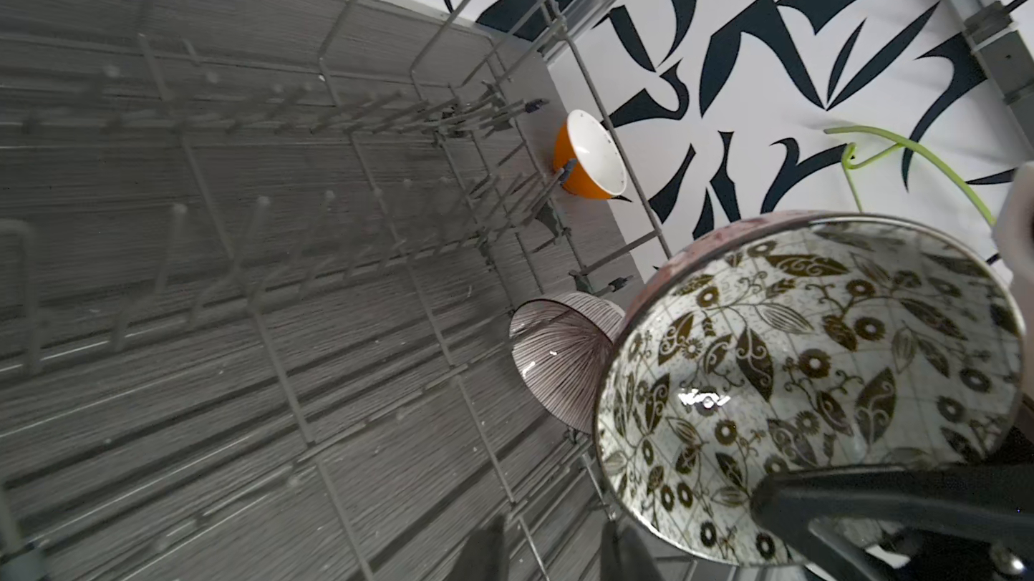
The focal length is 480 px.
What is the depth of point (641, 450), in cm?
17.7
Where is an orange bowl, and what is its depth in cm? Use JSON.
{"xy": [597, 180], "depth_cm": 61.4}
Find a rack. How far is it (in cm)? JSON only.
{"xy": [444, 210], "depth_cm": 45.3}
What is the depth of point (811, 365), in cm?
17.9
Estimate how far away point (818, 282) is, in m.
0.164
